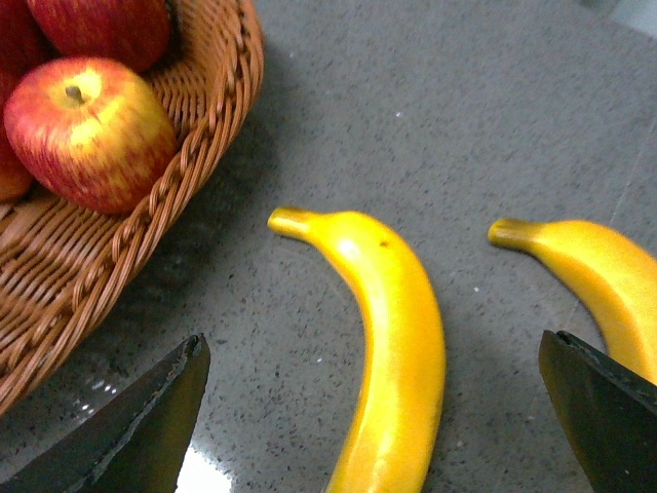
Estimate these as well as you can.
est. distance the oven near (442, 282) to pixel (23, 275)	not in this picture
grey desk (x, y)	(462, 123)
